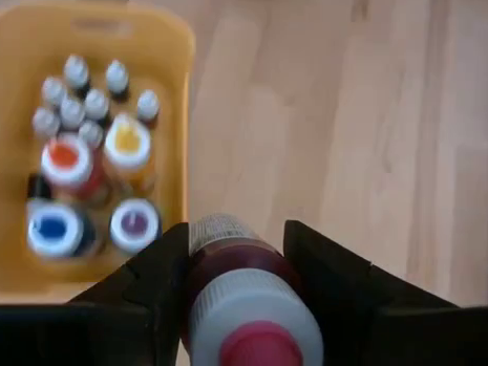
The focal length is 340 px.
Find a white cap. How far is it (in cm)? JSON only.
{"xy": [135, 209], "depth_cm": 20.1}
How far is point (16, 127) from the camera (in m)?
0.254
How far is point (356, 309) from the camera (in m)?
0.064
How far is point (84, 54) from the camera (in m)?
0.284
